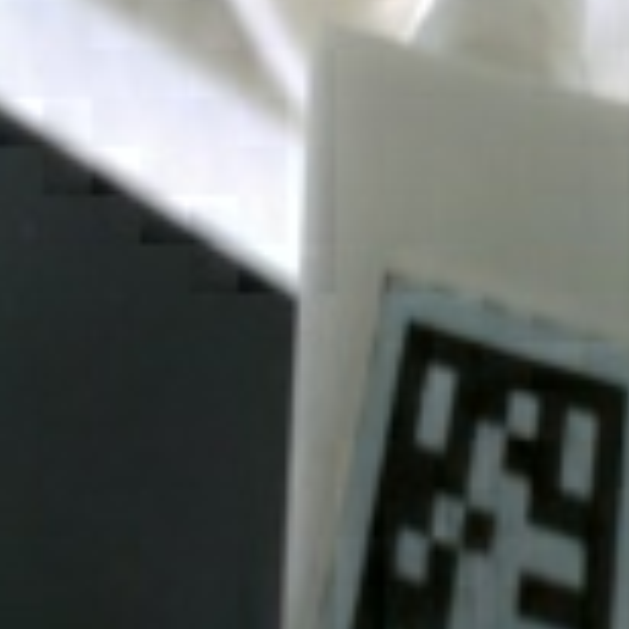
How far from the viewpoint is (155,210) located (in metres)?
0.22

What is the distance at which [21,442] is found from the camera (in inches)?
10.57

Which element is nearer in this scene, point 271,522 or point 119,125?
point 119,125

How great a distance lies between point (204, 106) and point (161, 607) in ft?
0.46

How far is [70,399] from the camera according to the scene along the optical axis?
25.7cm

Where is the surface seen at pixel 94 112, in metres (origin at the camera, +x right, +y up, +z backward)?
(-0.037, 0.019, -0.173)

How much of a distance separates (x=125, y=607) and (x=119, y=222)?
0.09m

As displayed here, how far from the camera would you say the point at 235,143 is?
169 millimetres

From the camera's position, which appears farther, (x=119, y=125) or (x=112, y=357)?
(x=112, y=357)

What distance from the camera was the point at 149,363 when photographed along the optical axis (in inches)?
9.63

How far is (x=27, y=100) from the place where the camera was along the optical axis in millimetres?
175

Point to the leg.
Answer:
(485, 424)

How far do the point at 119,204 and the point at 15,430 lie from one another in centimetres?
6.2

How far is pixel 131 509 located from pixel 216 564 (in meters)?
0.02

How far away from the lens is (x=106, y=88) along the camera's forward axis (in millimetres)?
171

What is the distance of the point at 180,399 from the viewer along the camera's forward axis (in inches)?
9.73

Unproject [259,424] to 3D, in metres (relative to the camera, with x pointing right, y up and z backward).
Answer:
(-0.014, -0.015, -0.244)

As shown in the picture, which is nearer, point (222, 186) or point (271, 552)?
point (222, 186)
